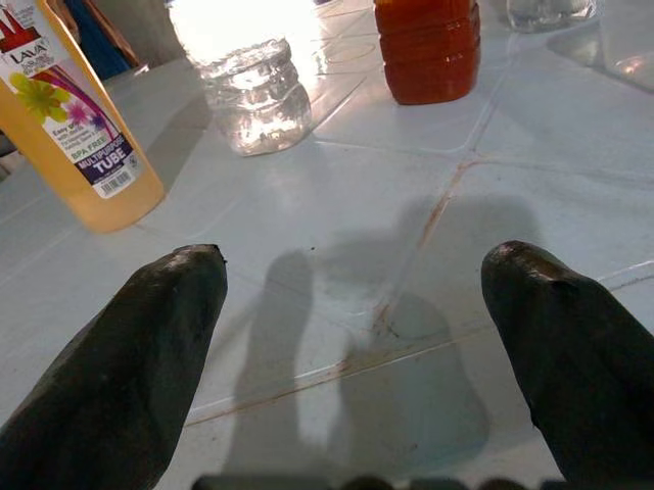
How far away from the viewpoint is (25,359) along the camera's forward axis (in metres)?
0.175

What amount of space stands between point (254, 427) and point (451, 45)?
220 millimetres

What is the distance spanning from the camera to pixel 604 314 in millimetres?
67

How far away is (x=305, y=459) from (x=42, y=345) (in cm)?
13.7

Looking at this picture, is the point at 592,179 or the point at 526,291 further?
the point at 592,179

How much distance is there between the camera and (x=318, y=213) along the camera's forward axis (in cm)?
19.6

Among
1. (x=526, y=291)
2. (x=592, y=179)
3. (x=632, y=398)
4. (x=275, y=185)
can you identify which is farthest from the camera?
(x=275, y=185)

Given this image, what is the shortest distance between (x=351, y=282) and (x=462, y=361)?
51 mm

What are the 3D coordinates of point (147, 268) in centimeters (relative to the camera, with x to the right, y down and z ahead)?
(-3.4, 0.4, 7.8)

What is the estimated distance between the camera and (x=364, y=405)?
117 millimetres

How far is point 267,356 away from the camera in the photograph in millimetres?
140

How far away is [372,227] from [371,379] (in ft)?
0.238

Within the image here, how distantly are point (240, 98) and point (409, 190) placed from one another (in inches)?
4.64

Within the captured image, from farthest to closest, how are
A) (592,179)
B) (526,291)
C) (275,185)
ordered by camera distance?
(275,185) > (592,179) > (526,291)

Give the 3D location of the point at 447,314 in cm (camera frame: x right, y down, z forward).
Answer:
(3.9, 2.2, 13.2)

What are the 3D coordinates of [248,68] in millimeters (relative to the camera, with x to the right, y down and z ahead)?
(-44, -100, 232)

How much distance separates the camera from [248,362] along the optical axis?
0.140m

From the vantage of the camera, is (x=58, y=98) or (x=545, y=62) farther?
(x=545, y=62)

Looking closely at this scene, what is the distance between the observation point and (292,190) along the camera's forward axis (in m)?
0.222

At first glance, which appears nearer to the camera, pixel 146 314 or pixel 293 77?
pixel 146 314

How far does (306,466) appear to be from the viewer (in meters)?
0.109

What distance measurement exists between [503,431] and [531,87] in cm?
20.7

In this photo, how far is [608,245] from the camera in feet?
0.444
